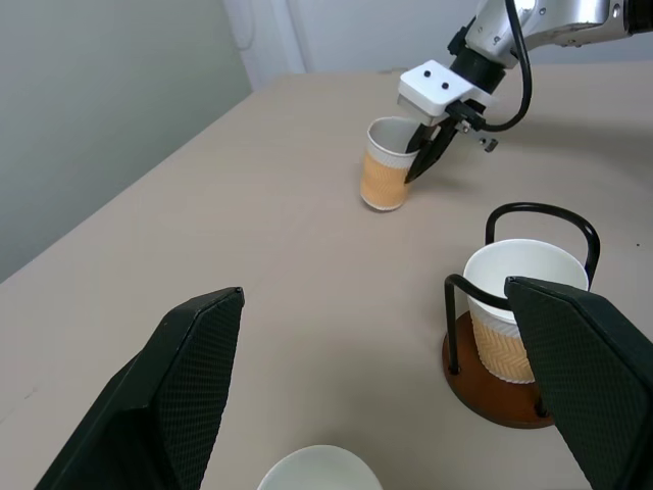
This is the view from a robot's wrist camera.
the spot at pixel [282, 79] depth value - 0.848 m.
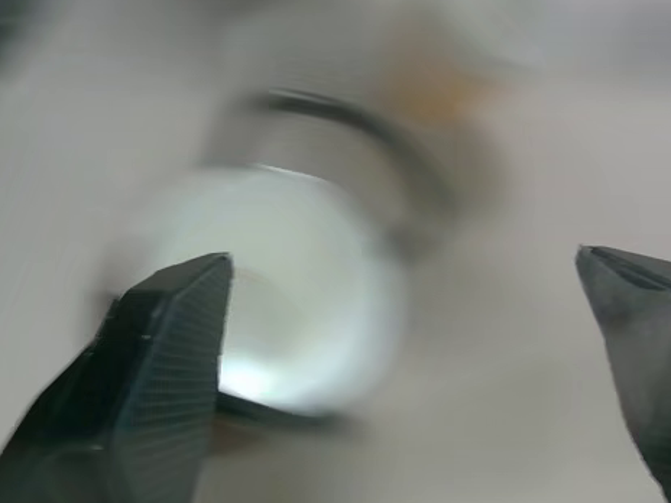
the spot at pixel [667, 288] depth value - 0.075 m.
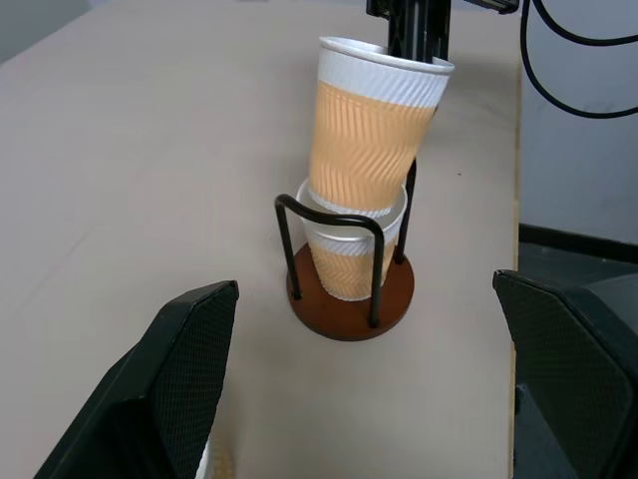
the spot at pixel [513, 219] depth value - 0.342 m.
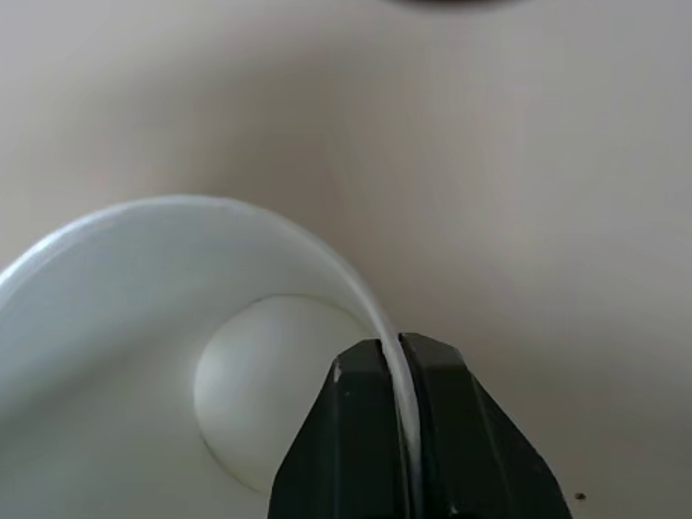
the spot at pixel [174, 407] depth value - 0.140 m.
